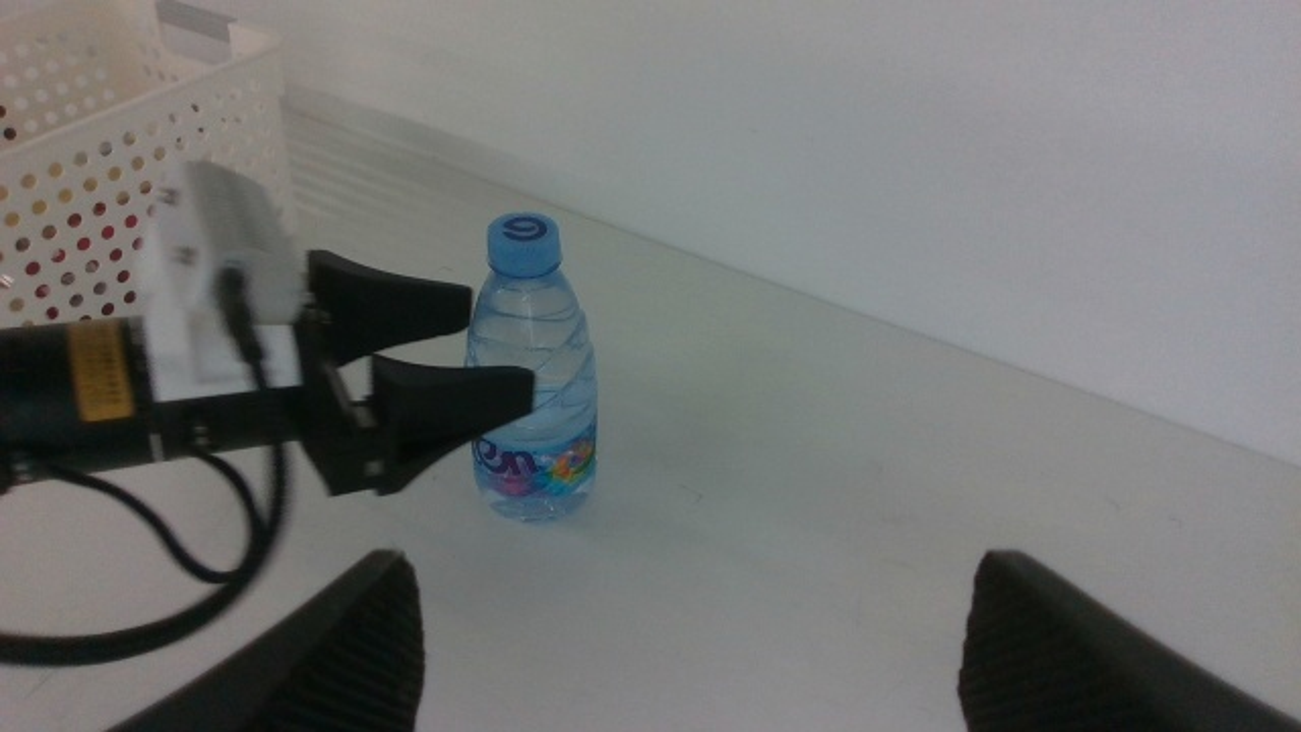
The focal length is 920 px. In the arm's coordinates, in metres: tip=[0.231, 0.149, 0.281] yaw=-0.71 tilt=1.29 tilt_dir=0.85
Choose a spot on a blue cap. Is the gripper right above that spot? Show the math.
Blue cap: at (521, 232)
Spot straight below the gripper: below the image
Offset right in the image ≈ -0.060 m
Offset up in the image ≈ 0.266 m
Image right, in the arm's axes = (cos(yaw), sin(yaw)) = (cos(-0.71), sin(-0.71)) = (0.758, -0.652)
Image up, in the arm's axes = (-sin(yaw), cos(yaw)) = (0.652, 0.758)
Move = offset right × image right + offset up × image up = -0.060 × (0.758, -0.652) + 0.266 × (0.652, 0.758) = (0.128, 0.241) m
Goal = tip + move = (0.231, 0.149) + (0.128, 0.241) = (0.359, 0.390) m
Distance to move = √(0.128² + 0.241²) = 0.273 m
Lined up (within 0.02 m)? 0.273 ≥ 0.02, so no
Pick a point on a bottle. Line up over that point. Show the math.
Bottle: at (535, 456)
Spot straight below the gripper: below the image
Offset right in the image ≈ -0.056 m
Offset up in the image ≈ 0.252 m
Image right, in the arm's axes = (cos(yaw), sin(yaw)) = (cos(-0.71), sin(-0.71)) = (0.758, -0.652)
Image up, in the arm's axes = (-sin(yaw), cos(yaw)) = (0.652, 0.758)
Move = offset right × image right + offset up × image up = -0.056 × (0.758, -0.652) + 0.252 × (0.652, 0.758) = (0.122, 0.228) m
Goal = tip + move = (0.231, 0.149) + (0.122, 0.228) = (0.353, 0.377) m
Distance to move = √(0.122² + 0.228²) = 0.259 m
Lined up before the move (within 0.02 m)? 0.259 ≥ 0.02, so no
